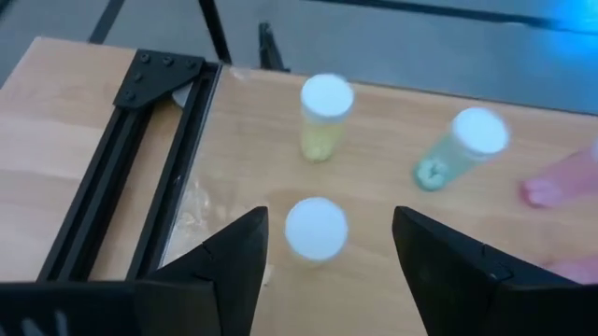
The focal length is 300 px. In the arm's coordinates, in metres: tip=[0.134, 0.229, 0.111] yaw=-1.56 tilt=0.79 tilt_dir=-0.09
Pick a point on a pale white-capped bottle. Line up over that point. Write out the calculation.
Pale white-capped bottle: at (316, 227)
Where the gripper would land: (321, 235)
Offset right in the picture ≈ -0.002 m
Offset up in the picture ≈ 0.004 m
Picture right, in the arm's axes = (cos(yaw), sin(yaw)) = (cos(-1.56), sin(-1.56)) = (0.011, -1.000)
Picture up, in the arm's axes = (-sin(yaw), cos(yaw)) = (1.000, 0.011)
Move = offset right × picture right + offset up × picture up = -0.002 × (0.011, -1.000) + 0.004 × (1.000, 0.011) = (0.004, 0.002) m
Goal = tip + move = (0.134, 0.229) + (0.004, 0.002) = (0.138, 0.231) m
Length of the move = √(0.004² + 0.002²) = 0.004 m
Lined up to begin with (within 0.02 m)? 0.004 < 0.02, so yes
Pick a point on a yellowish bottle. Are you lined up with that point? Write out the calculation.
Yellowish bottle: at (325, 118)
Where the gripper would land: (321, 235)
Offset right in the picture ≈ 0.005 m
Offset up in the picture ≈ 0.061 m
Picture right, in the arm's axes = (cos(yaw), sin(yaw)) = (cos(-1.56), sin(-1.56)) = (0.011, -1.000)
Picture up, in the arm's axes = (-sin(yaw), cos(yaw)) = (1.000, 0.011)
Move = offset right × picture right + offset up × picture up = 0.005 × (0.011, -1.000) + 0.061 × (1.000, 0.011) = (0.061, -0.004) m
Goal = tip + move = (0.134, 0.229) + (0.061, -0.004) = (0.195, 0.225) m
Length of the move = √(0.061² + (-0.004)²) = 0.061 m
Lined up (within 0.02 m)? 0.061 ≥ 0.02, so no
